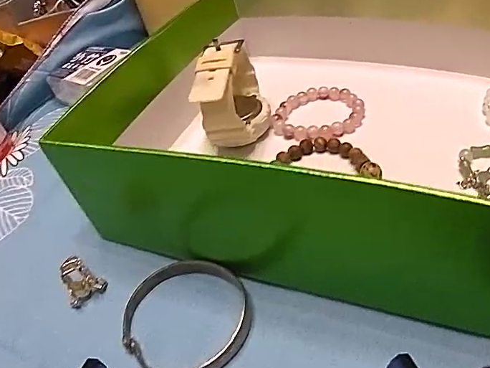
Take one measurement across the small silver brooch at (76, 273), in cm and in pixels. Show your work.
Real size ≈ 2.5 cm
Endpoints: (66, 257), (91, 298)
Size in pixels = √((91 − 66)² + (298 − 257)²) = 48 px
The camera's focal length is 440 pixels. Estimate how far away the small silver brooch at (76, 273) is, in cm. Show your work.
Depth = focal length × real size ÷ size in pixels = 440 × 2.5 ÷ 48 = 22.9 cm
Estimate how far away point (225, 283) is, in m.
0.206
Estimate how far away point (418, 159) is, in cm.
22.7
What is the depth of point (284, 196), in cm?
14.6
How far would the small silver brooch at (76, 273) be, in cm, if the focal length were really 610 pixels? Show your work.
Depth = focal length × real size ÷ size in pixels = 610 × 2.5 ÷ 48 = 31.8 cm
